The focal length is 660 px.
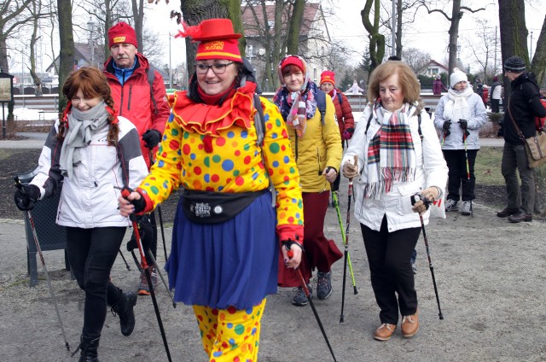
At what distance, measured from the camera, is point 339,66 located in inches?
2235

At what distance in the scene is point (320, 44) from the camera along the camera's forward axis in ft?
241

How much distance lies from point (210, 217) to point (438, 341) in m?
2.26

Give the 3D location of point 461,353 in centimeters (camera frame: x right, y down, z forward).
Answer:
(127, 116, 447)

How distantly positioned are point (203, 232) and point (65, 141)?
144 centimetres

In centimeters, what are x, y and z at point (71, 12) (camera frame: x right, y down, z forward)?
(-449, -375, 1480)

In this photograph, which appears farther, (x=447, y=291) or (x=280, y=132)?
(x=447, y=291)

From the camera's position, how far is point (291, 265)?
326 cm

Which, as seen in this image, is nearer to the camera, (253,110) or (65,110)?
(253,110)

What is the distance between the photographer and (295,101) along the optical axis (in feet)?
17.3

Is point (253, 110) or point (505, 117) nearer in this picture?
point (253, 110)

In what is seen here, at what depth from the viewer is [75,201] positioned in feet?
13.8

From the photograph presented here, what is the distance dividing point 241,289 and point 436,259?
13.2 feet

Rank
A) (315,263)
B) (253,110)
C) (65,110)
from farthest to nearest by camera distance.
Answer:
(315,263), (65,110), (253,110)

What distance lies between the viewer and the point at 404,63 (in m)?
4.64

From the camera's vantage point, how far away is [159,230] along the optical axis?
8.35 m

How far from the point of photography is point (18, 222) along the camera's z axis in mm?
8945

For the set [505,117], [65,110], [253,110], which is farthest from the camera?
[505,117]

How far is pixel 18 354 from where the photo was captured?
4.52m

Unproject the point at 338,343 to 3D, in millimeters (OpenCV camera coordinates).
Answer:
(459, 1143, 4676)

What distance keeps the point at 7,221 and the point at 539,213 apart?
711 centimetres

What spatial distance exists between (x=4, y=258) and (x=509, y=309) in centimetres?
502

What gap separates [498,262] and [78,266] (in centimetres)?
425
